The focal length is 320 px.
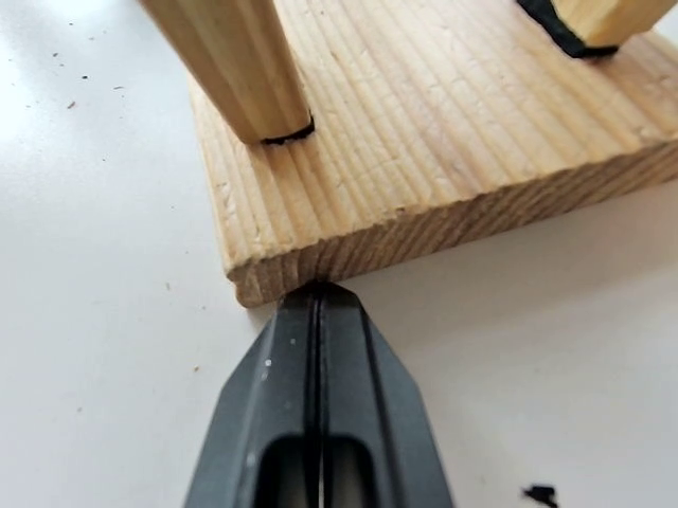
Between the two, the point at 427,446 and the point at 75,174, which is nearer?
the point at 427,446

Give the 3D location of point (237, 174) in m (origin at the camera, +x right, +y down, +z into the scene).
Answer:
(-0.024, -0.026, 0.085)

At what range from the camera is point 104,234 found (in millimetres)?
103

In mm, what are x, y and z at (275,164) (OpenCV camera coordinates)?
(-14, -29, 85)

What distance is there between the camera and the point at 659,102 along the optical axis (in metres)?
0.087

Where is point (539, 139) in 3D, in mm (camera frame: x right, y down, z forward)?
(55, -35, 83)

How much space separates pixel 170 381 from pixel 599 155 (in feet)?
0.401

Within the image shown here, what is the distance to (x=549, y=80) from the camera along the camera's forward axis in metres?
0.092

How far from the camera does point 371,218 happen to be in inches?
3.05

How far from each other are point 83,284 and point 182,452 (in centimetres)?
5.9

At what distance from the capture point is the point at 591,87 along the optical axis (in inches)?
3.56

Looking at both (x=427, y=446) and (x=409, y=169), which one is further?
(x=409, y=169)

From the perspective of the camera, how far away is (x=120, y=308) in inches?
3.60

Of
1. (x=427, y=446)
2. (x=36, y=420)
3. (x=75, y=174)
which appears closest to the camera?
(x=427, y=446)

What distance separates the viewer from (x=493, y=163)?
8.1 cm

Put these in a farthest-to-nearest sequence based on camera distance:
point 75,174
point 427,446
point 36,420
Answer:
point 75,174 > point 36,420 > point 427,446

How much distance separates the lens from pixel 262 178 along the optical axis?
0.084m

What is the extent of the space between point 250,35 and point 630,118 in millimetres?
99

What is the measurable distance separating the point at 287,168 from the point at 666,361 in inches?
4.30

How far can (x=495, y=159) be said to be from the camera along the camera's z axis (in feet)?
0.268

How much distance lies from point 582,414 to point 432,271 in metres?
0.049

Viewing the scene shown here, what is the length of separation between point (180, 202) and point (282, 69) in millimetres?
55
